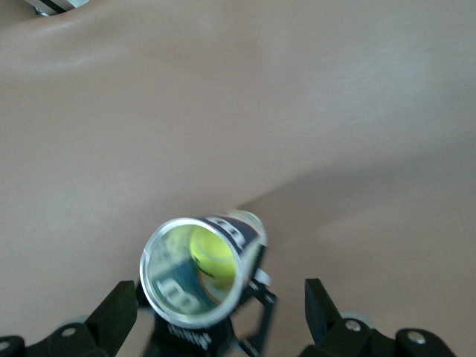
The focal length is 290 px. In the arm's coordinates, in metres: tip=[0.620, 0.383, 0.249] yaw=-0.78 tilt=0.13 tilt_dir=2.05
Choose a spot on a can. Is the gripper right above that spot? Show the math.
Can: at (236, 230)
Spot straight below the gripper: (230, 261)
Gap right in the image ≈ -0.001 m
Gap up in the image ≈ 0.013 m
Image right, in the arm's axes = (cos(yaw), sin(yaw)) = (cos(-0.78), sin(-0.78)) = (0.711, -0.703)
Image up, in the arm's axes = (-sin(yaw), cos(yaw)) = (0.703, 0.711)
Move = gap right * image right + gap up * image up = -0.001 * (0.711, -0.703) + 0.013 * (0.703, 0.711) = (0.008, 0.010) m
New position = tip + move = (0.620, 0.383) + (0.008, 0.010) = (0.628, 0.393) m
Distance to move = sqrt(0.008^2 + 0.010^2) = 0.013 m
Lined up (within 0.02 m)? 0.013 < 0.02, so yes
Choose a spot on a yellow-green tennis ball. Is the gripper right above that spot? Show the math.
Yellow-green tennis ball: at (212, 256)
Spot straight below the gripper: (230, 261)
Gap right in the image ≈ -0.023 m
Gap up in the image ≈ -0.015 m
Image right, in the arm's axes = (cos(yaw), sin(yaw)) = (cos(-0.78), sin(-0.78)) = (0.711, -0.703)
Image up, in the arm's axes = (-sin(yaw), cos(yaw)) = (0.703, 0.711)
Move = gap right * image right + gap up * image up = -0.023 * (0.711, -0.703) + (-0.015) * (0.703, 0.711) = (-0.027, 0.006) m
New position = tip + move = (0.620, 0.383) + (-0.027, 0.006) = (0.593, 0.389) m
Distance to move = sqrt((-0.027)^2 + 0.006^2) = 0.028 m
Lined up (within 0.02 m)? 0.028 >= 0.02, so no
